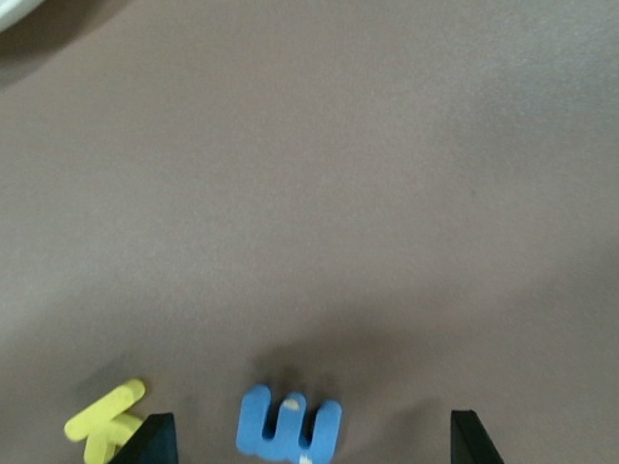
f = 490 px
What's the distance to the spot at (45,85) from the camera position, in m? Roughly is fine. 0.19m
The spot at (587,393) — depth, in m? Roughly is fine. 0.16m
Identify whichever of the spot at (592,393) and the spot at (8,309) lies farther from the camera. the spot at (8,309)
How far into the scene is the spot at (275,274), counting from the camera, in m? Roughly is fine. 0.18m
does the spot at (352,181) sit further than 0.3m away from the lens
Return a boolean. false
What is the distance between the camera and the spot at (337,329), in m? Roughly is fine. 0.18m
Work out how far the spot at (352,181) is from the spot at (592,393). Use m. Roughly is fine. 0.11m
